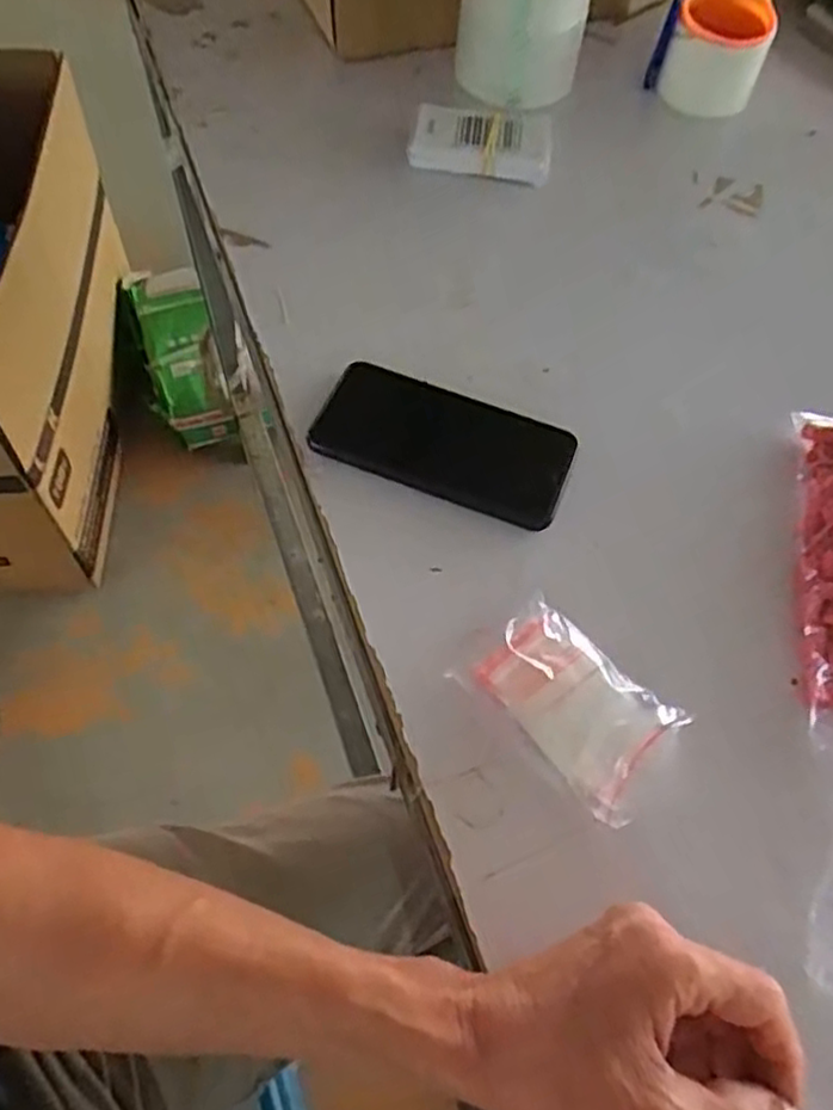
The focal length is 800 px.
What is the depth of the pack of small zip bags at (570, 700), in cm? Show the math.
Edges: (456, 669), (629, 822)
True span across the view ≈ 11.8 cm
Apparent span = √((629 − 456)² + (822 − 669)²) = 231 px
Depth = focal length × true span / apparent span = 800 × 11.8 / 231 = 40.9 cm
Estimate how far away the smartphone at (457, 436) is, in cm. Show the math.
Edges: (326, 400), (565, 485)
True span across the view ≈ 15.7 cm
Apparent span = √((565 − 326)² + (485 − 400)²) = 254 px
Depth = focal length × true span / apparent span = 800 × 15.7 / 254 = 49.4 cm
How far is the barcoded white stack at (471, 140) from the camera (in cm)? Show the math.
Edges: (410, 138), (551, 151)
True span across the view ≈ 11.5 cm
Apparent span = √((551 − 410)² + (151 − 138)²) = 142 px
Depth = focal length × true span / apparent span = 800 × 11.5 / 142 = 64.8 cm
